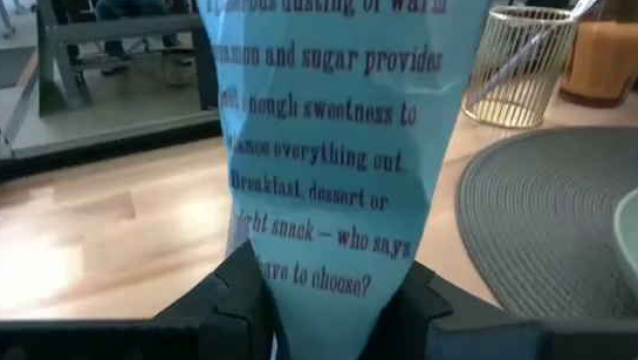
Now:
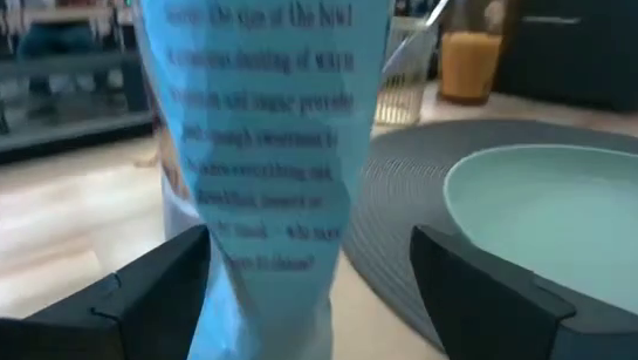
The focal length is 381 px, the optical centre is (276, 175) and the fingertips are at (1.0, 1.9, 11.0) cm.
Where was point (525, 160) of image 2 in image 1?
out of view
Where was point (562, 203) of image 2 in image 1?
out of view
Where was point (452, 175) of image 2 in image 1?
[624, 206]
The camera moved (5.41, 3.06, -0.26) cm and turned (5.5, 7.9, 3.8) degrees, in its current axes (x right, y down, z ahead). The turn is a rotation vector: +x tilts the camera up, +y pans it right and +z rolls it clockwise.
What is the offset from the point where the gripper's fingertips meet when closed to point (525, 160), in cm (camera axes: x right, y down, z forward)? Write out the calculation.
In image 1: out of view, so can't triangulate
Depth by eye ≈ 26.4 cm
Right of the camera ≈ 17.4 cm
Down from the camera ≈ -1.1 cm
Offset = (right, down, depth) - fingertips = (17.4, -1.1, 26.4) - (1.0, 1.9, 11.0) = (16.4, -3.0, 15.4) cm
Between the fingers? no
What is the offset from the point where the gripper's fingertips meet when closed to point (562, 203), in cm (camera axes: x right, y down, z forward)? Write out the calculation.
In image 1: out of view, so can't triangulate
Depth by eye ≈ 24.8 cm
Right of the camera ≈ 18.9 cm
Down from the camera ≈ 1.8 cm
Offset = (right, down, depth) - fingertips = (18.9, 1.8, 24.8) - (1.0, 1.9, 11.0) = (17.9, -0.1, 13.8) cm
Between the fingers? no
